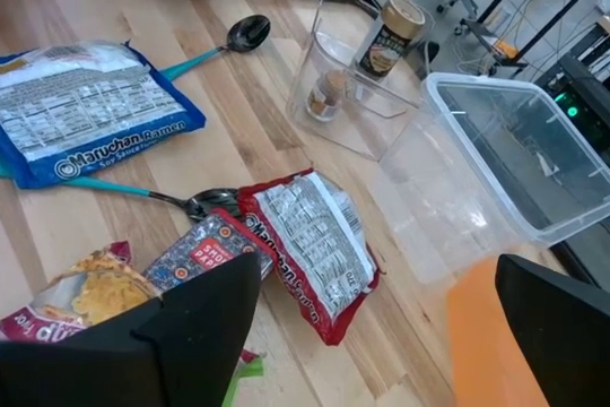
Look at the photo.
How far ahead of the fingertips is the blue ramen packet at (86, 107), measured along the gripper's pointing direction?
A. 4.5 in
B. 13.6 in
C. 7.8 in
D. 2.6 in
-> C
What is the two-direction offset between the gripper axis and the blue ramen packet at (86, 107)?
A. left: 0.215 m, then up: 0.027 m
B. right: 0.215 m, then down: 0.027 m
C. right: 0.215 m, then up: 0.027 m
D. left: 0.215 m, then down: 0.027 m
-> A
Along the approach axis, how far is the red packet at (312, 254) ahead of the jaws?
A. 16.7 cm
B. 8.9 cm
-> A
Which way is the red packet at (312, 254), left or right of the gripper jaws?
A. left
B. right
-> A
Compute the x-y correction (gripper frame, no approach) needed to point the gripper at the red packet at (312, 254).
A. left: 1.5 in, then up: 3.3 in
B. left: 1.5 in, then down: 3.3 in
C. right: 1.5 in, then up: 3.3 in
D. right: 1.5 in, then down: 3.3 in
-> B
